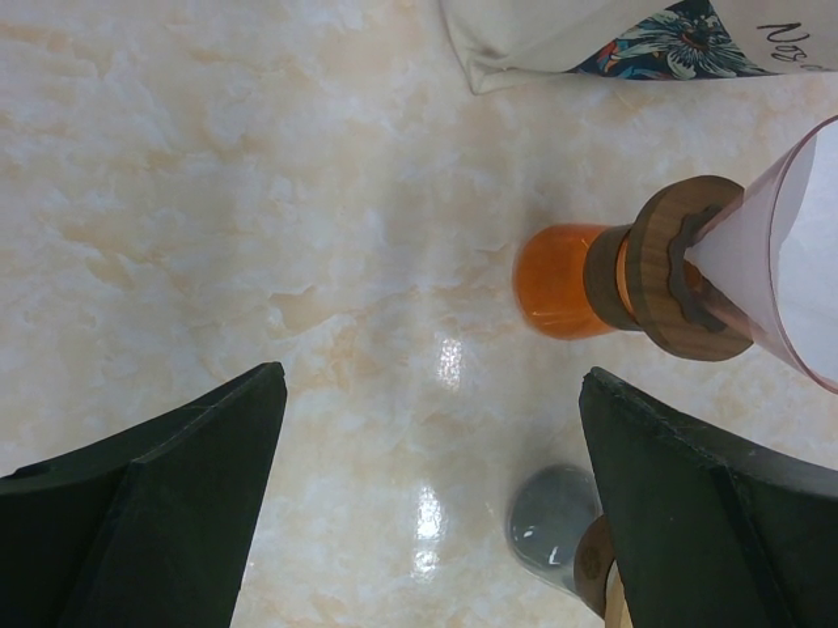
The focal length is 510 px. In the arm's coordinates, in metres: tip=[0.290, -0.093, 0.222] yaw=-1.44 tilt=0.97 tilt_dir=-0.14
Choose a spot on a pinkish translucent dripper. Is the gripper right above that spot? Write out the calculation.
Pinkish translucent dripper: pixel (786, 249)
Where the gripper would land: (322, 356)
Gap right in the picture ≈ 0.134 m
Gap up in the picture ≈ 0.044 m
Picture right, in the arm's axes = (cos(yaw), sin(yaw)) = (cos(-1.44), sin(-1.44)) = (0.130, -0.991)
Picture up, in the arm's axes = (-sin(yaw), cos(yaw)) = (0.991, 0.130)
Move = gap right × picture right + gap up × picture up = 0.134 × (0.130, -0.991) + 0.044 × (0.991, 0.130) = (0.061, -0.127) m
Target = tip + move = (0.290, -0.093) + (0.061, -0.127) = (0.351, -0.220) m
Length of the move = √(0.061² + (-0.127)²) = 0.141 m
Lined up (within 0.02 m)? 0.141 ≥ 0.02, so no
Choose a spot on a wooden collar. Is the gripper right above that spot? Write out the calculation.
Wooden collar: pixel (668, 268)
Where the gripper would land: (322, 356)
Gap right in the picture ≈ 0.153 m
Gap up in the picture ≈ 0.046 m
Picture right, in the arm's axes = (cos(yaw), sin(yaw)) = (cos(-1.44), sin(-1.44)) = (0.130, -0.991)
Picture up, in the arm's axes = (-sin(yaw), cos(yaw)) = (0.991, 0.130)
Move = gap right × picture right + gap up × picture up = 0.153 × (0.130, -0.991) + 0.046 × (0.991, 0.130) = (0.065, -0.146) m
Target = tip + move = (0.290, -0.093) + (0.065, -0.146) = (0.355, -0.239) m
Length of the move = √(0.065² + (-0.146)²) = 0.160 m
Lined up (within 0.02 m)? 0.160 ≥ 0.02, so no
